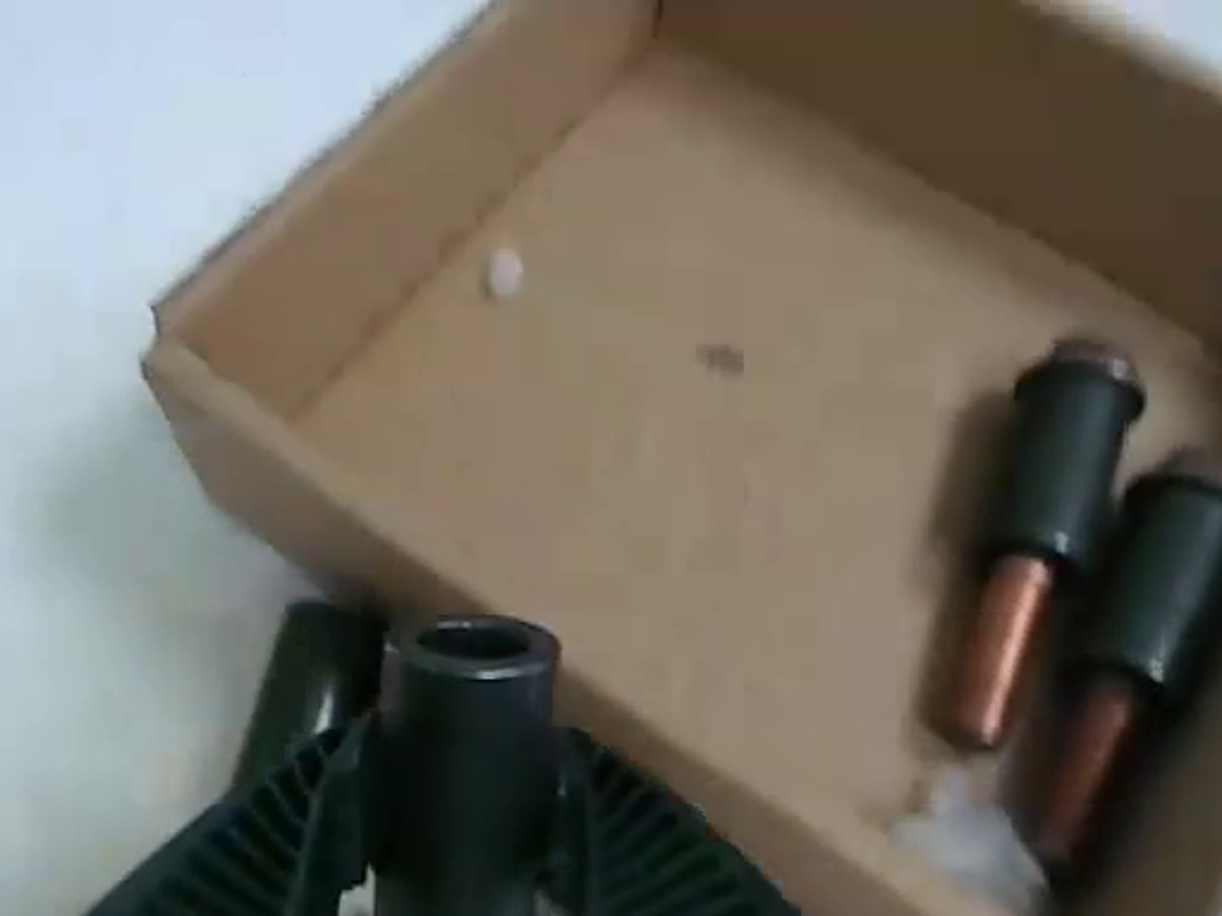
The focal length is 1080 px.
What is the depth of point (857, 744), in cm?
17.8
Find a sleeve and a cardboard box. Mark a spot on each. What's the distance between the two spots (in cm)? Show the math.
Sleeve: at (469, 721), depth ~ 11.2 cm
Cardboard box: at (407, 194), depth ~ 19.6 cm
Difference in the image plane ~ 8.5 cm
Depth difference = 19.6 - 11.2 = 8.4 cm
Distance = sqrt(difference in the image plane**2 + depth difference**2) = sqrt(8.5**2 + 8.4**2) = 12.0 cm
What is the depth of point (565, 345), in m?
0.211
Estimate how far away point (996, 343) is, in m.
0.214
